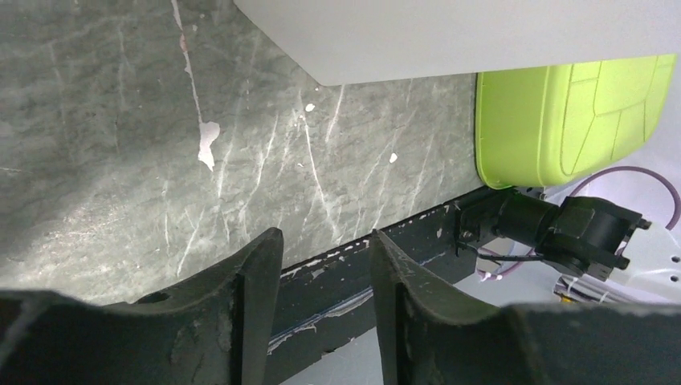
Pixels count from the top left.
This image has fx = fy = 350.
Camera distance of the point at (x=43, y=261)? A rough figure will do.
roughly 20 cm
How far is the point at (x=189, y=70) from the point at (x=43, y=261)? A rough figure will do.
roughly 14 cm
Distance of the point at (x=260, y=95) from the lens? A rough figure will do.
roughly 25 cm
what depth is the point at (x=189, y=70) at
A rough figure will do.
roughly 22 cm
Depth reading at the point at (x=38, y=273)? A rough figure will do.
roughly 20 cm
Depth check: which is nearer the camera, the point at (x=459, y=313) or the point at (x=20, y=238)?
the point at (x=459, y=313)
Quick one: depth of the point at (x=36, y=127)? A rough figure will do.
roughly 19 cm
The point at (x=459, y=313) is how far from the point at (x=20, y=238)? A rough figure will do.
roughly 24 cm
